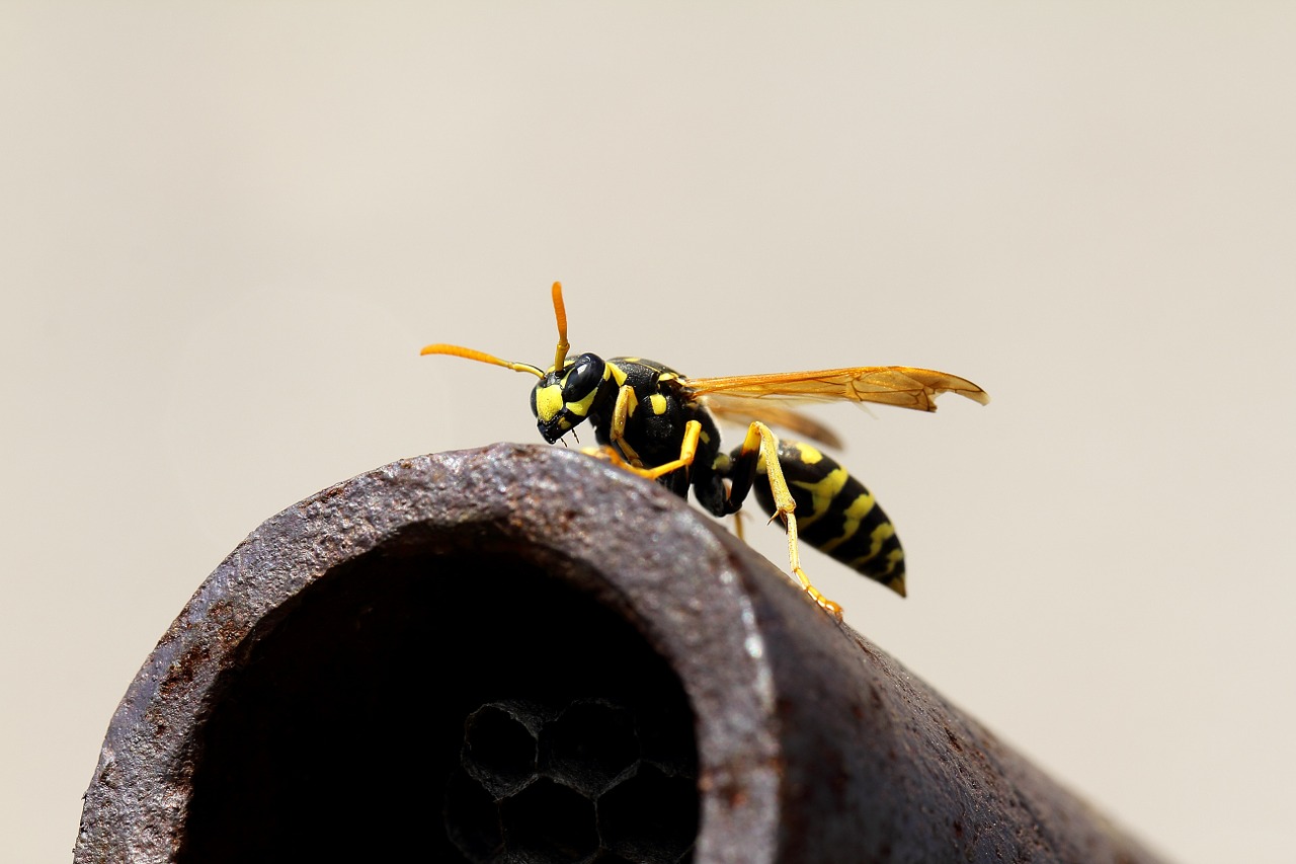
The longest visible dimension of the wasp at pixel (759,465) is 1.8 cm.
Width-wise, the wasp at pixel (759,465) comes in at 0.5 cm.
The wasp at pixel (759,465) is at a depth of 6.5 cm.
